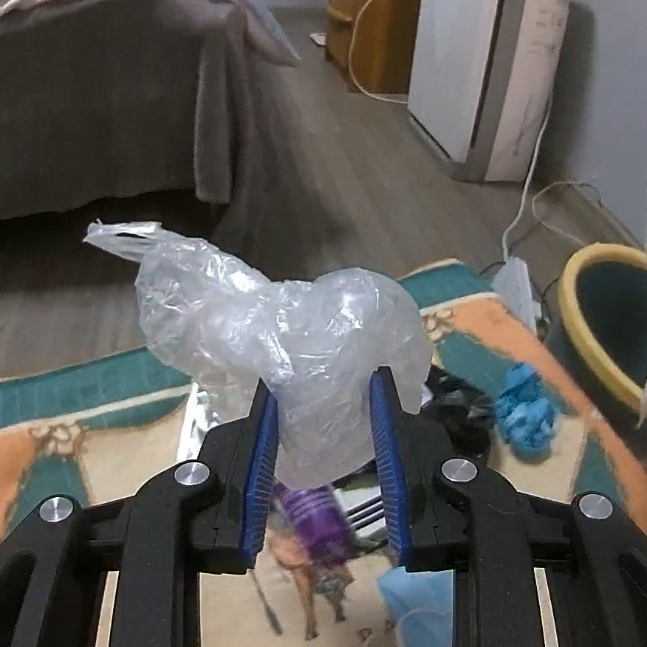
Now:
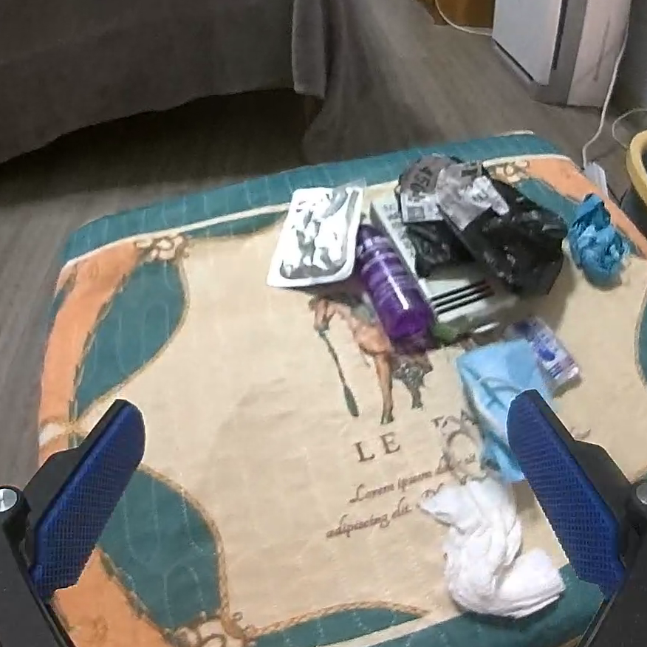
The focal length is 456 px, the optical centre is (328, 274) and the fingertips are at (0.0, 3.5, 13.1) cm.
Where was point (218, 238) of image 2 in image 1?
[116, 430]
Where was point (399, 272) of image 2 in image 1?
[314, 490]
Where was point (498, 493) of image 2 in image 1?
out of view
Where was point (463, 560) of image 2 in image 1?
out of view
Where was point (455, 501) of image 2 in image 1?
out of view
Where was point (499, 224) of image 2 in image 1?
[420, 417]
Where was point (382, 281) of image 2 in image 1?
[297, 500]
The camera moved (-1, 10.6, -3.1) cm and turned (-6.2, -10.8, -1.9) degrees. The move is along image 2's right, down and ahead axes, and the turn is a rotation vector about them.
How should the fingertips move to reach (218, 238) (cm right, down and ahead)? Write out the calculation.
Match in image 1: (116, 430)
Lens distortion: too large to triangulate
Depth by eye ≈ 36.4 cm
Right of the camera ≈ -9.0 cm
Down from the camera ≈ -2.9 cm
From the fingertips = (right, down, depth) - fingertips = (-9.0, -2.9, 36.4) - (0.0, 3.5, 13.1) = (-9.0, -6.4, 23.3) cm
Is that point where the fingertips would close? no
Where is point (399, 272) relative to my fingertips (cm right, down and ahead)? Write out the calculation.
Match in image 1: (314, 490)
Lens distortion: too large to triangulate
Depth by eye ≈ 30.6 cm
Right of the camera = (x - centre x) * depth / focal length = (399 - 328) * 30.6 / 456 = 4.8 cm
Down from the camera = (y - centre y) * depth / focal length = (272 - 274) * 30.6 / 456 = -0.1 cm
From the fingertips = (right, down, depth) - fingertips = (4.8, -0.1, 30.6) - (0.0, 3.5, 13.1) = (4.8, -3.6, 17.5) cm
Is that point where the fingertips would close? no
